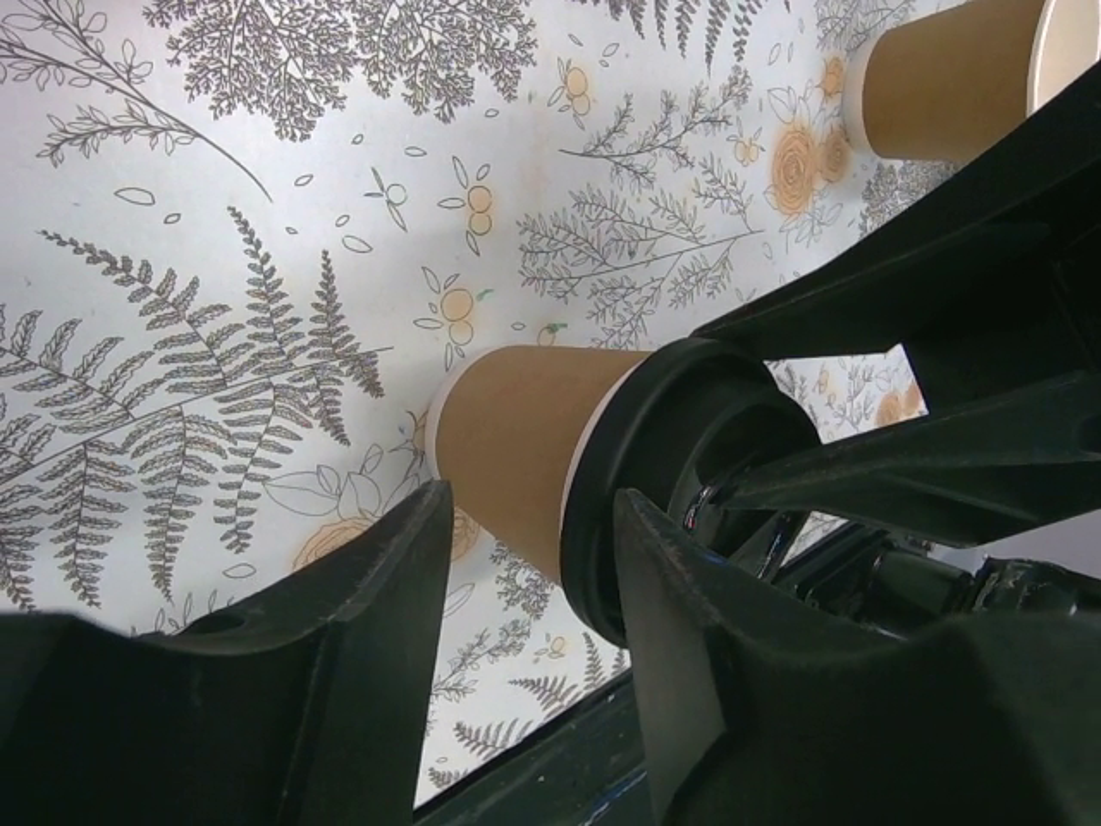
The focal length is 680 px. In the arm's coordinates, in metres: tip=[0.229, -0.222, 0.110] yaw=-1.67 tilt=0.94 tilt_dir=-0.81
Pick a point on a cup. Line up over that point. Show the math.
Cup: at (953, 78)
Where the gripper would land: (343, 428)
Gap right in the picture: about 0.278 m
Gap up in the picture: about 0.139 m
Picture right, in the arm's axes = (cos(yaw), sin(yaw)) = (cos(-1.67), sin(-1.67)) = (-0.099, -0.995)
Picture up, in the arm's axes = (-sin(yaw), cos(yaw)) = (0.995, -0.099)
Move = gap right * picture right + gap up * picture up = 0.278 * (-0.099, -0.995) + 0.139 * (0.995, -0.099) = (0.111, -0.290) m
New position = tip + move = (0.229, -0.222) + (0.111, -0.290) = (0.340, -0.512) m
Distance to move = sqrt(0.111^2 + (-0.290)^2) = 0.311 m
Lined up already (within 0.02 m)? 0.311 >= 0.02, so no
